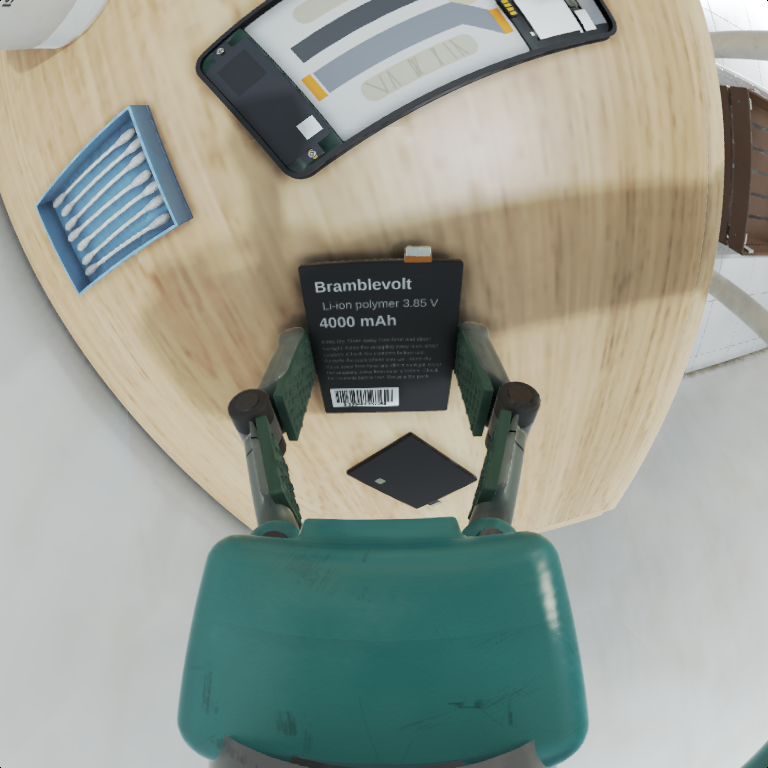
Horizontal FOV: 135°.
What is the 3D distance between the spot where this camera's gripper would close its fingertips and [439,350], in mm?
25

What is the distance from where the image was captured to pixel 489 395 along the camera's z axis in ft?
0.341

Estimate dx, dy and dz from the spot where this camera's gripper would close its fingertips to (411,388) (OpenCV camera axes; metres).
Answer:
(0.013, 0.012, 0.019)

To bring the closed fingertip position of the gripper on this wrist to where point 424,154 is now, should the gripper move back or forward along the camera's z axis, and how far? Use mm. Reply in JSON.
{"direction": "back", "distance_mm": 33}

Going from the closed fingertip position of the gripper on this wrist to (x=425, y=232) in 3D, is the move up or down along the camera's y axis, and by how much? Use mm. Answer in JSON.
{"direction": "up", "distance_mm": 53}

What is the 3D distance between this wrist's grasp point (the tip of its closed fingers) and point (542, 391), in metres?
0.108

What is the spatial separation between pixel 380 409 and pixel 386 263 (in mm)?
75

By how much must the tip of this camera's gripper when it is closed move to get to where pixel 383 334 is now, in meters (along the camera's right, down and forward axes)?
(0.000, -0.011, -0.001)

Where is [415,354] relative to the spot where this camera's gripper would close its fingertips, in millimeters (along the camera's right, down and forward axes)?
(14, -3, 6)

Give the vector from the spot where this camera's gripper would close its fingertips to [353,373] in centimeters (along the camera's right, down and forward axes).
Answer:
(-1.4, 0.5, 1.3)

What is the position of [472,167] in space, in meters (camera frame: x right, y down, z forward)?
(0.035, -0.085, 0.106)

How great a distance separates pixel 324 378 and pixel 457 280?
0.244 ft

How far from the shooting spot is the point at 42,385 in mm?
125

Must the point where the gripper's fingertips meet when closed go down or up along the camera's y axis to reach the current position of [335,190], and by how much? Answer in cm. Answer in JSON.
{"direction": "up", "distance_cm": 6.7}

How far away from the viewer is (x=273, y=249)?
5.06 inches

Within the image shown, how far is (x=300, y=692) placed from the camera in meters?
0.032

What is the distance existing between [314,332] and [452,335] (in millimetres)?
58

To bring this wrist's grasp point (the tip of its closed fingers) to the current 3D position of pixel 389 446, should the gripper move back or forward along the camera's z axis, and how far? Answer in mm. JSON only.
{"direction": "forward", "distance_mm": 74}

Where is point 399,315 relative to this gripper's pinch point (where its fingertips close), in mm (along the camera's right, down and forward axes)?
(6, -18, -7)

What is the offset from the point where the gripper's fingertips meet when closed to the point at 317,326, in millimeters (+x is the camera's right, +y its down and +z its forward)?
(-28, -14, -4)
